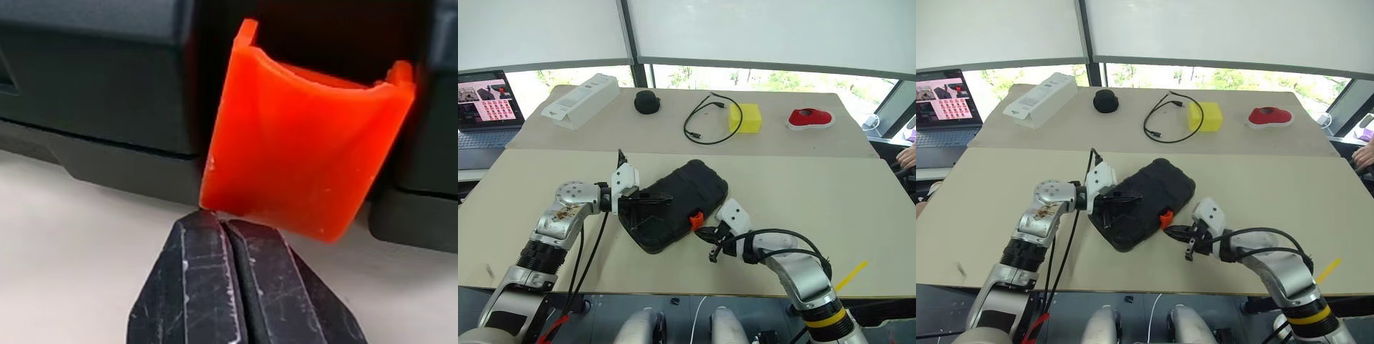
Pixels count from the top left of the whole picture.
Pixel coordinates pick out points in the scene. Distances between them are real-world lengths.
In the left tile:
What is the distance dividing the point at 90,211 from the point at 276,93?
0.239 feet

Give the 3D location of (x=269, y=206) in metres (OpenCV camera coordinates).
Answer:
(0.007, 0.006, 0.091)

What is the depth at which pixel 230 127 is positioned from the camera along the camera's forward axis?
0.084 m

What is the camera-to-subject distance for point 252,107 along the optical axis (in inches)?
3.18

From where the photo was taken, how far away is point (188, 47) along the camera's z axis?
3.33 inches

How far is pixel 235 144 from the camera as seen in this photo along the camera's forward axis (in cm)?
8.5

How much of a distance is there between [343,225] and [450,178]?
0.019 meters

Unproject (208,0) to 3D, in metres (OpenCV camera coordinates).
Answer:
(-0.003, -0.027, 0.087)

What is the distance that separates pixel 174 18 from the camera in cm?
8.4

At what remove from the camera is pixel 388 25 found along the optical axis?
0.272 ft

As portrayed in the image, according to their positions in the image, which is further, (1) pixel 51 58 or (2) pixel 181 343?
(1) pixel 51 58

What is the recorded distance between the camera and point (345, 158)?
0.081 meters

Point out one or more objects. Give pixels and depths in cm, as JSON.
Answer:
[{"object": "orange latch", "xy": [306, 144], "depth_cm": 8.0}]

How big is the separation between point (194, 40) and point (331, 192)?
32 millimetres

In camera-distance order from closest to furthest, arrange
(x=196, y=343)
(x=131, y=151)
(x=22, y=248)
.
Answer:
(x=196, y=343), (x=131, y=151), (x=22, y=248)

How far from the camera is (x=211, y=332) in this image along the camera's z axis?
0.201ft

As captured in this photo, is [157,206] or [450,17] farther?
[157,206]
